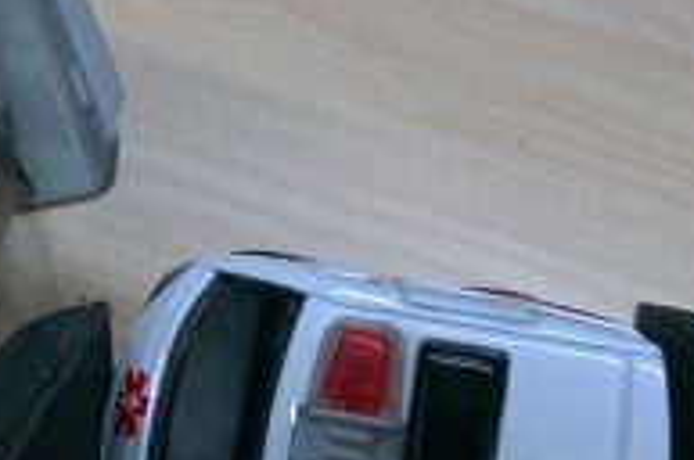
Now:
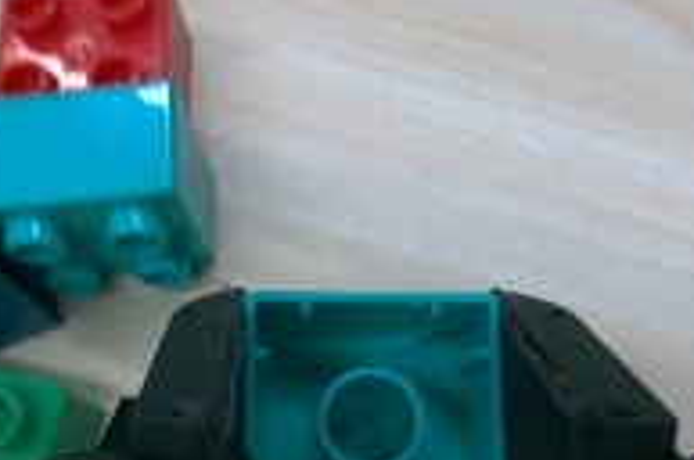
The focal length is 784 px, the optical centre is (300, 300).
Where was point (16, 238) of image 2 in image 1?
out of view
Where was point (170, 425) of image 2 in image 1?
on the gripper
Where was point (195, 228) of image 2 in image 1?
out of view
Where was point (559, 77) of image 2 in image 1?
out of view
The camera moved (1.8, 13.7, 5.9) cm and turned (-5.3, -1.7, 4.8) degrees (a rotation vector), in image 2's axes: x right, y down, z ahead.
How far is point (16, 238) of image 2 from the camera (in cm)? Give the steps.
Match in image 1: out of view, so can't triangulate
Depth ≈ 11.7 cm
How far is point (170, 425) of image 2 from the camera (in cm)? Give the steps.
Match in image 1: it moves with the camera, so can't triangulate
Depth ≈ 7.0 cm
